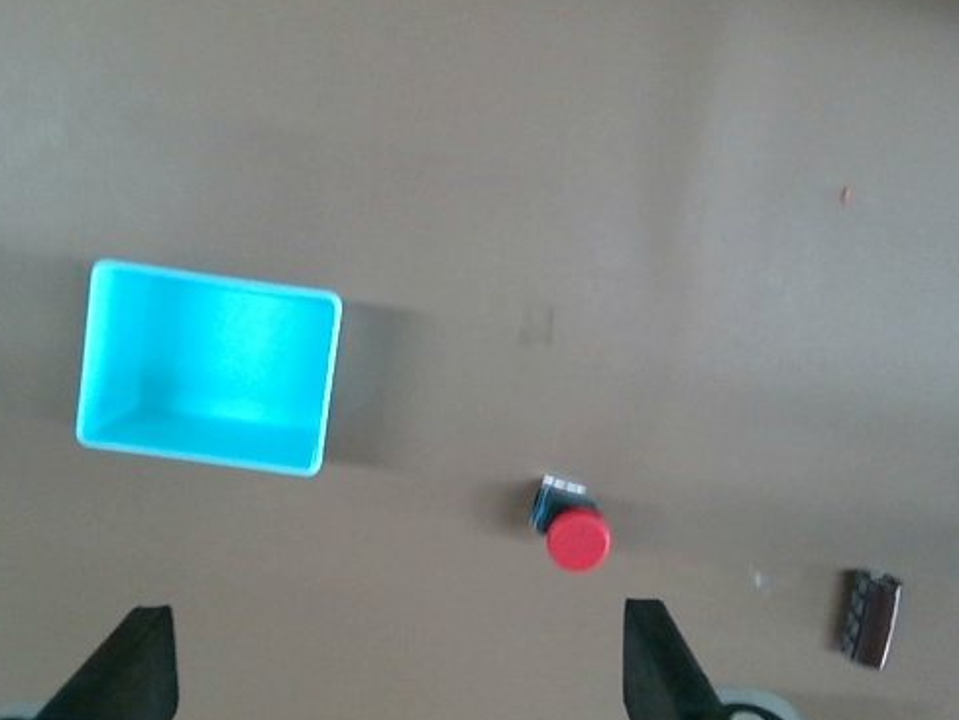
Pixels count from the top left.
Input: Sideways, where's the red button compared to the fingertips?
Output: 0.086 m right, roughly.
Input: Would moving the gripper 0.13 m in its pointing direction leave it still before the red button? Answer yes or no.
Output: Yes.
